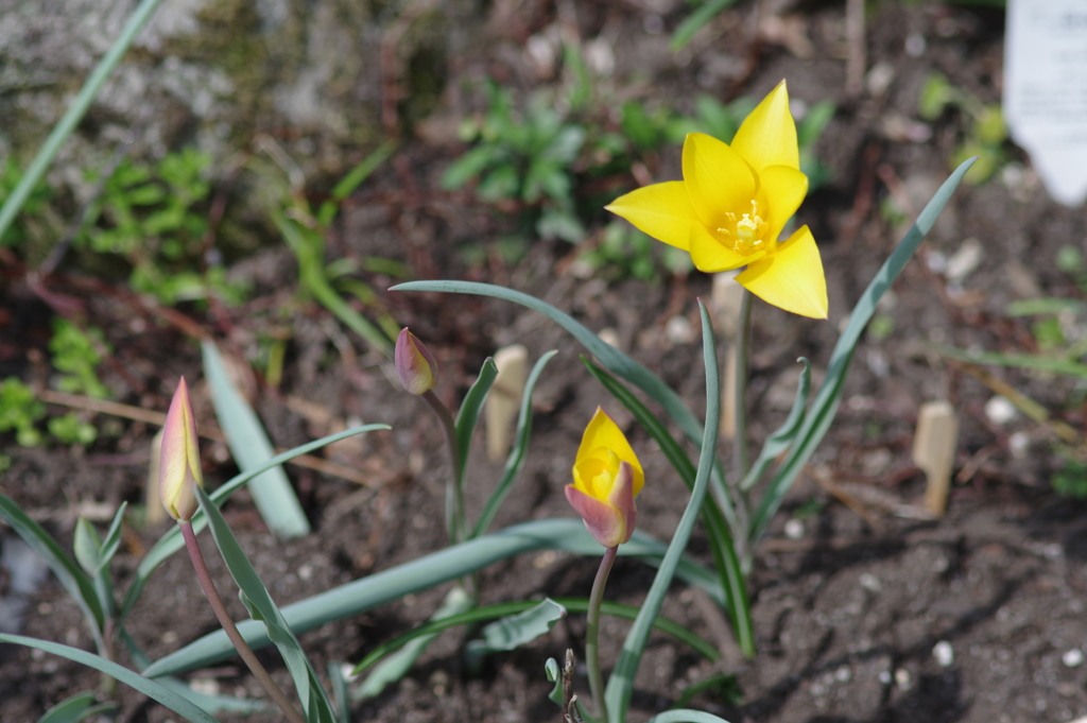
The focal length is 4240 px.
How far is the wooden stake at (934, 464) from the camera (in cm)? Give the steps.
Opposite edges: (944, 400), (927, 511)
True size: about 3.4 cm
Size in pixels = sqrt((944 - 927)^2 + (511 - 400)^2) = 112 px
Depth = focal length * true size / size in pixels = 4240 * 3.4 / 112 = 128.7 cm
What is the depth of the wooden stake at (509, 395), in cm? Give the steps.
Opposite edges: (513, 344), (494, 462)
True size: about 3.7 cm
Size in pixels = sqrt((513 - 494)^2 + (462 - 344)^2) = 120 px
Depth = focal length * true size / size in pixels = 4240 * 3.7 / 120 = 130.7 cm
